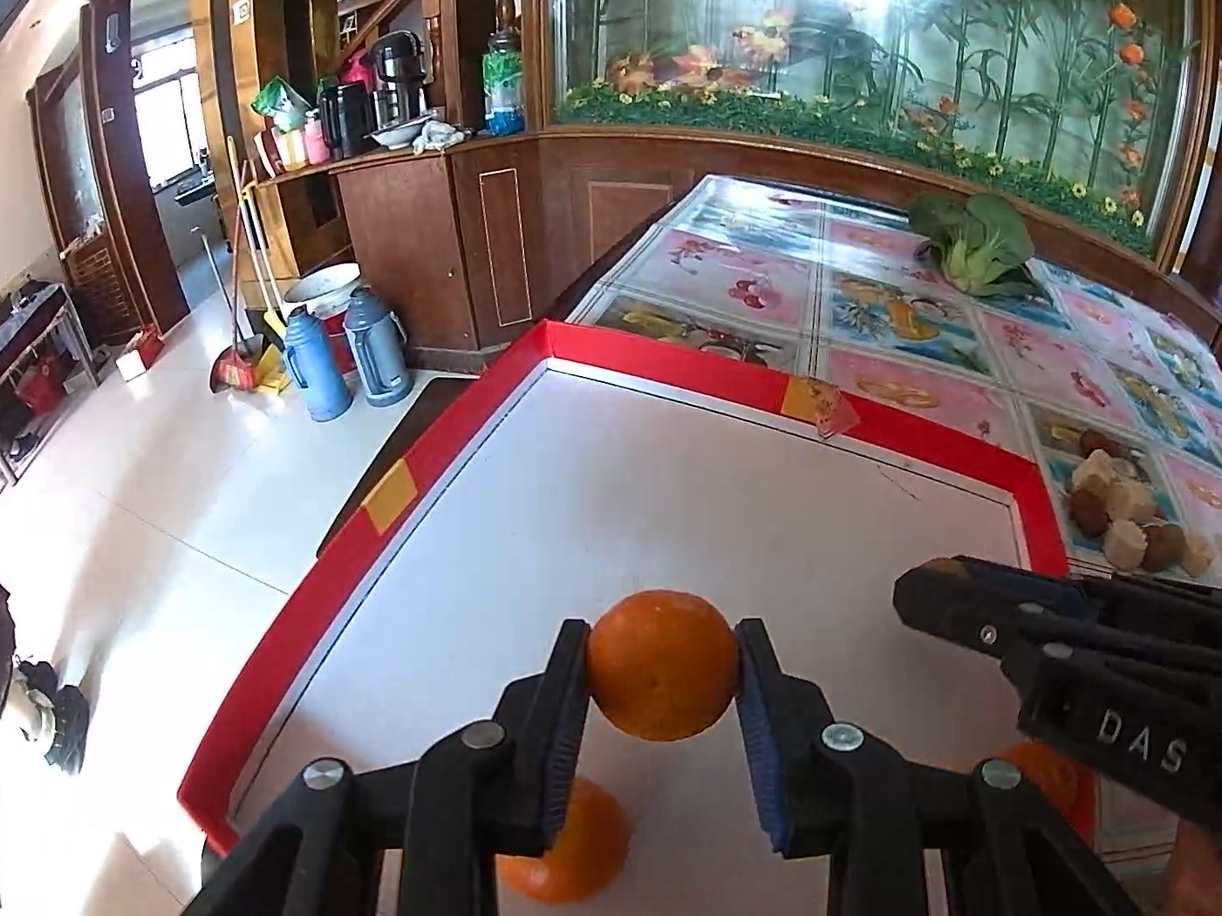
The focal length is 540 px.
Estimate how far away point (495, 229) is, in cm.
123.4
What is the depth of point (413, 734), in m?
0.136
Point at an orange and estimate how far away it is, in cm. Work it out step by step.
Position in the image: (662, 657)
Opposite edges: (587, 665), (737, 665)
Apparent size = 737 − 587 = 150 px
Real size ≈ 2.9 cm
Distance from the camera = focal length × real size ÷ apparent size = 540 × 2.9 ÷ 150 = 10.4 cm
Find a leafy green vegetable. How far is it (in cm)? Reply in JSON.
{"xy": [981, 239], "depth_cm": 36.9}
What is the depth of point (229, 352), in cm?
151.0
